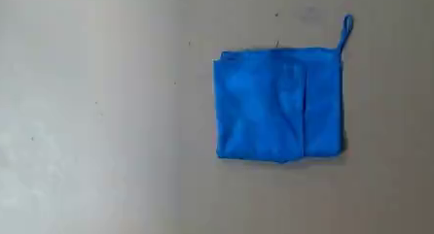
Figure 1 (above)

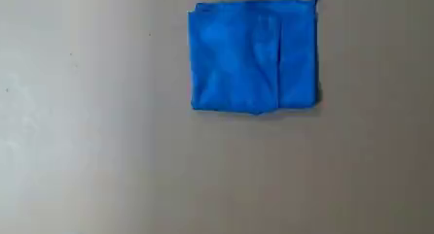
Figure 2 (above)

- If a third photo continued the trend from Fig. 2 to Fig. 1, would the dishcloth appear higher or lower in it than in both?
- Lower.
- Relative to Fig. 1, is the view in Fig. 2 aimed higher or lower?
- Lower.
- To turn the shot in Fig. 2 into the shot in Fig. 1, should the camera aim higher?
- Yes.
